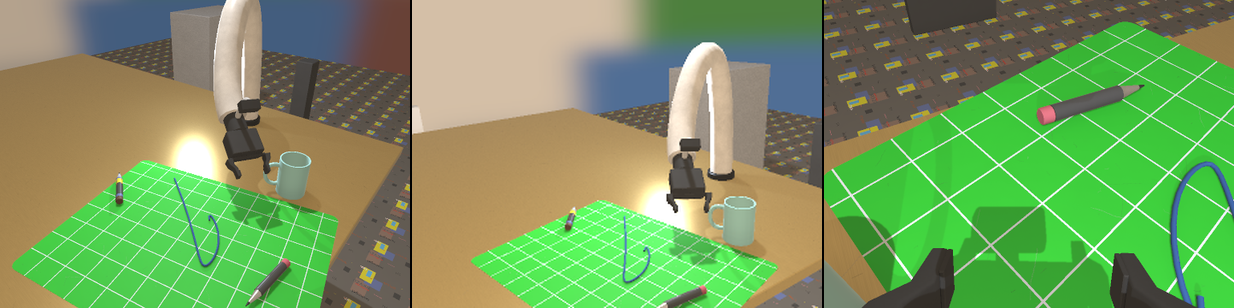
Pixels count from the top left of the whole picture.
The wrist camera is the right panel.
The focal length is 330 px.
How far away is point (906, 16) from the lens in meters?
2.098

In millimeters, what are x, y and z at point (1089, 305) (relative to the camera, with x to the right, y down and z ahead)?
(38, 96, 209)

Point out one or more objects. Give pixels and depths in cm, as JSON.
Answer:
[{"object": "marker", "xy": [1084, 103], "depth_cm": 32.0}]

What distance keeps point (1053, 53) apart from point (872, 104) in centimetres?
99.7

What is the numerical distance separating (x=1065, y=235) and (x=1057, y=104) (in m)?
0.129

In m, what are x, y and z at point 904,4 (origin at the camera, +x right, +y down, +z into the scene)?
(-0.832, -0.991, 2.206)

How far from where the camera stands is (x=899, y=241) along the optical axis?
23.2cm

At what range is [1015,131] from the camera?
31.0cm

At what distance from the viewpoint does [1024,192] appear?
0.868ft

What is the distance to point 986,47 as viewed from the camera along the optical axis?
1.901 metres

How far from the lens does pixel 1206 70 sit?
39.4cm

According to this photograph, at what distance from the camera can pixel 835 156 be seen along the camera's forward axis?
0.280 metres

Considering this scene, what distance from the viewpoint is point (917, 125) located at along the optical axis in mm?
310

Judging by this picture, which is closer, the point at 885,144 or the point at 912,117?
the point at 885,144

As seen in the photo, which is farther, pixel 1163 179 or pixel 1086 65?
pixel 1086 65

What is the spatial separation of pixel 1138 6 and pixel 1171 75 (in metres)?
2.290

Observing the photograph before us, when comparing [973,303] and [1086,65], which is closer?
[973,303]

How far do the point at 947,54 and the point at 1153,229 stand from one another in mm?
1786
